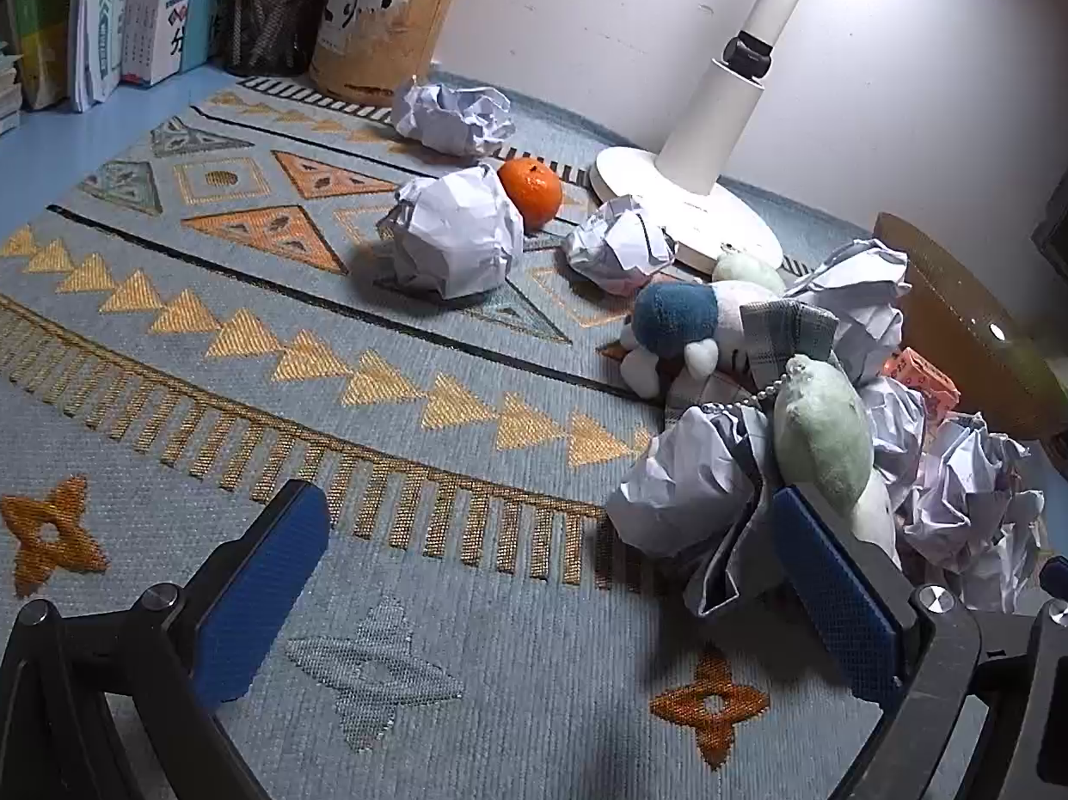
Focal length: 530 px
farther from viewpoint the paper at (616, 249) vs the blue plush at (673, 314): the paper
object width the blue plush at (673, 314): 3.4 centimeters
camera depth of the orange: 27.0 centimeters
